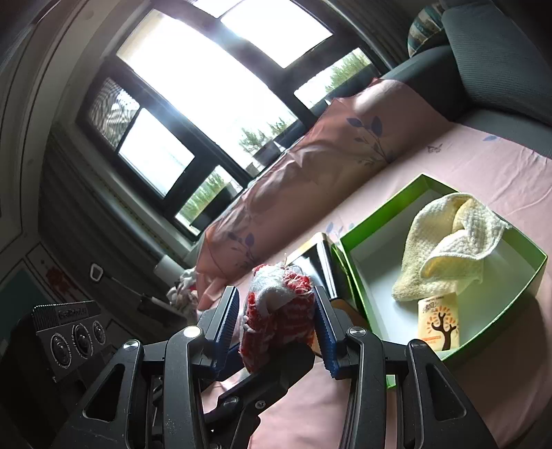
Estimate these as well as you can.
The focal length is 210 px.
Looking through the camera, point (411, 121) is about 47 centimetres away.
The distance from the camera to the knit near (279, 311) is 10 centimetres.
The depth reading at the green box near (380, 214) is 34 centimetres.
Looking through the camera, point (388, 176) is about 50 centimetres away.
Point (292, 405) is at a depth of 26 centimetres.
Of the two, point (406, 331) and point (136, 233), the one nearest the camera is point (406, 331).
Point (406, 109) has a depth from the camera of 47 centimetres.
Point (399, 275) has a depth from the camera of 29 centimetres.
